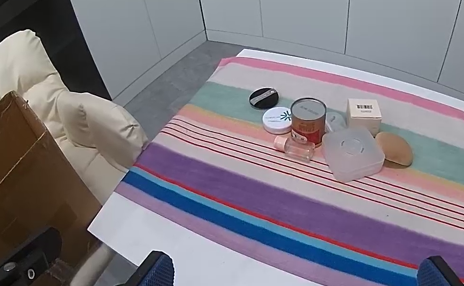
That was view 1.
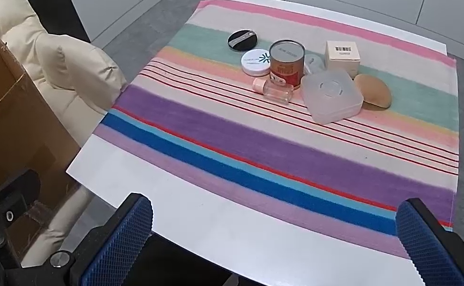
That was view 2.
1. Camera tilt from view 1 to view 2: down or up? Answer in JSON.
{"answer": "down"}
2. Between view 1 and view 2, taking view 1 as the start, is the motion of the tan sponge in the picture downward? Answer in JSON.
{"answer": "no"}
